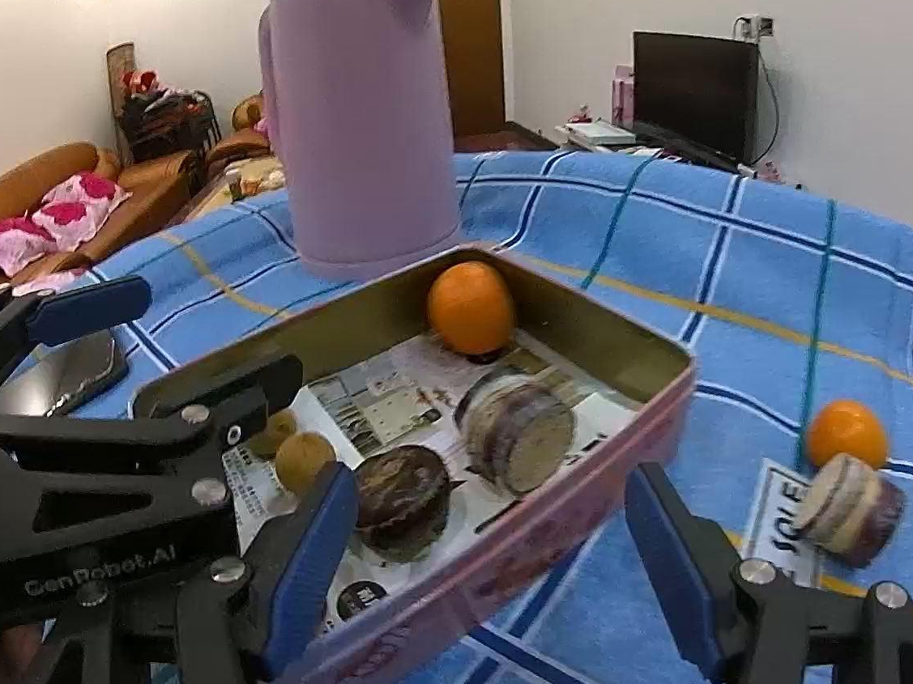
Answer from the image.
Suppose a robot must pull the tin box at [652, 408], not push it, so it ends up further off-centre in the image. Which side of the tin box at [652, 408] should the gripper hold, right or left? Right.
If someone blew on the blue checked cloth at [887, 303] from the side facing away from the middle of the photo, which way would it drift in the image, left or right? Left.
